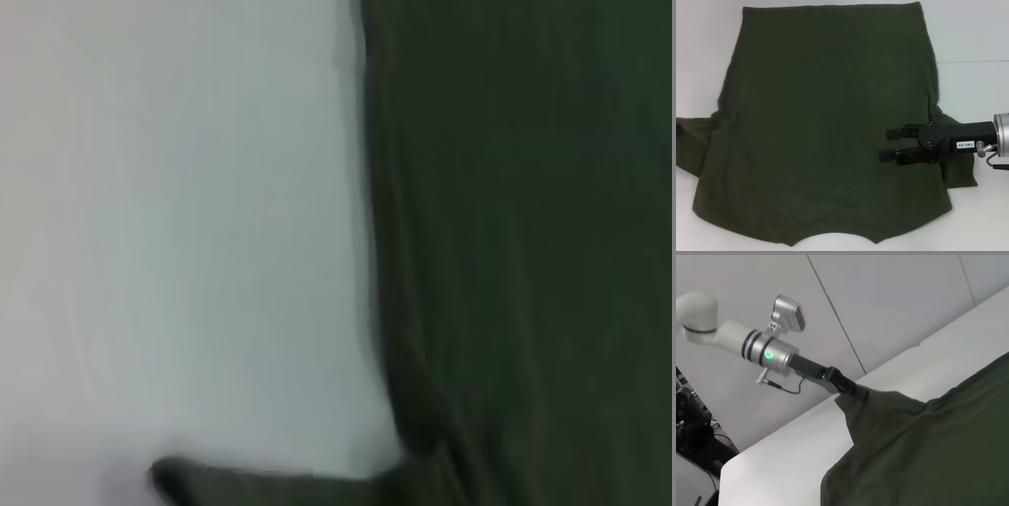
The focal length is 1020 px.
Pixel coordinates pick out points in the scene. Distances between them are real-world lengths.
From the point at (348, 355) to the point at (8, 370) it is 0.100 m.
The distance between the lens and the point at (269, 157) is 0.328 m.
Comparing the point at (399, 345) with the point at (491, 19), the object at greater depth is the point at (491, 19).
